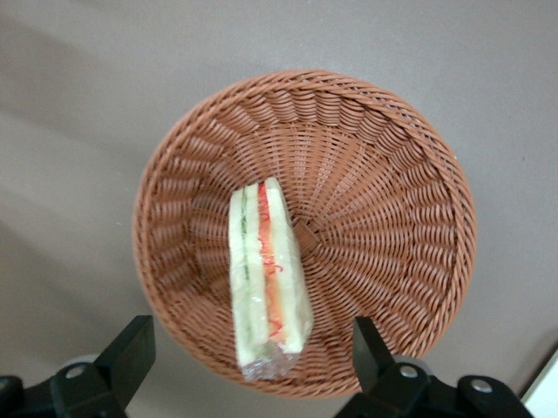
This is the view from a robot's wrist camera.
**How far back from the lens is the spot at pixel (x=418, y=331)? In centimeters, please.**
30.0 cm

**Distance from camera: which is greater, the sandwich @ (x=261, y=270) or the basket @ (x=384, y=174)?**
The basket

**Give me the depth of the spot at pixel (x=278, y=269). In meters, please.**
0.257 m

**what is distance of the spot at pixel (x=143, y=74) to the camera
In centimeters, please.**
32.5 cm

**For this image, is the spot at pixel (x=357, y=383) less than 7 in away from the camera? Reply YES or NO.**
NO

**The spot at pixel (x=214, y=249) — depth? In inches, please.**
13.5 in

